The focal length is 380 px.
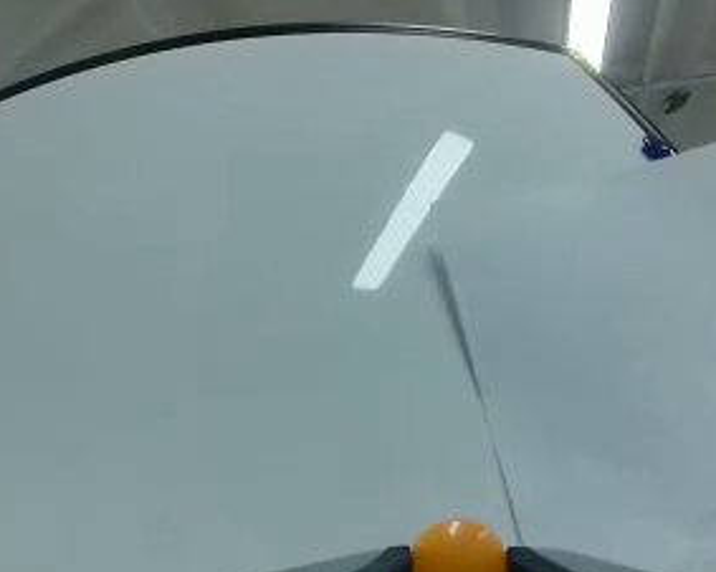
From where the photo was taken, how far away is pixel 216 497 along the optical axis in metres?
0.113

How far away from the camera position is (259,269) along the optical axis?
0.169 meters

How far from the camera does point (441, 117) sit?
252mm

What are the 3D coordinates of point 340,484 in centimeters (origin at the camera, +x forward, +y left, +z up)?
(11.5, 0.8, -6.3)

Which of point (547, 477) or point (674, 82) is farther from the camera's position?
point (674, 82)

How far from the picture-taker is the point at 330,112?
0.817ft

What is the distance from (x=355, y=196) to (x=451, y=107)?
123mm

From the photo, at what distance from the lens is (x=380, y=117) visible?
0.248 metres

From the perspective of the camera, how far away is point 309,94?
0.263 meters

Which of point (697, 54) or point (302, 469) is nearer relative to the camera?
point (302, 469)

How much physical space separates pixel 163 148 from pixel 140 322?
4.85 inches

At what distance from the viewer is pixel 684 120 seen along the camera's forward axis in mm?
2603

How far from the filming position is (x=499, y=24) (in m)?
2.185

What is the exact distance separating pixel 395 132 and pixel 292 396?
0.175 m

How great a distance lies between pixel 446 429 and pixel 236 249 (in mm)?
119

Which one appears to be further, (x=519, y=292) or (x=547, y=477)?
(x=519, y=292)

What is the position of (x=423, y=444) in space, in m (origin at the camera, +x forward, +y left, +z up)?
(0.122, -0.021, -0.054)

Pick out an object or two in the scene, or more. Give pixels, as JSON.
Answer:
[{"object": "sheet", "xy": [689, 375]}]
